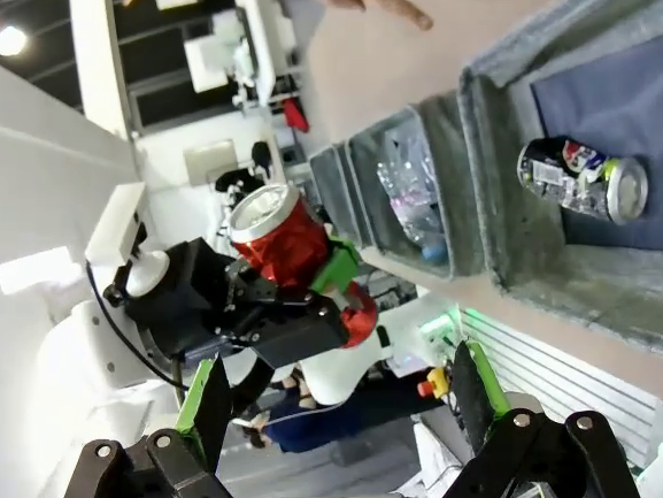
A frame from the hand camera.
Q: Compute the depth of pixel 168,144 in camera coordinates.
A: 6.312 m, roughly.
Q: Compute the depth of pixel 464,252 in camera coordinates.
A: 0.474 m, roughly.
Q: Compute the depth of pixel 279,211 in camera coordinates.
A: 0.259 m, roughly.
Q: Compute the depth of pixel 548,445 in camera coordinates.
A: 0.086 m, roughly.
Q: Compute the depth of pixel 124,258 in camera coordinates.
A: 0.238 m, roughly.
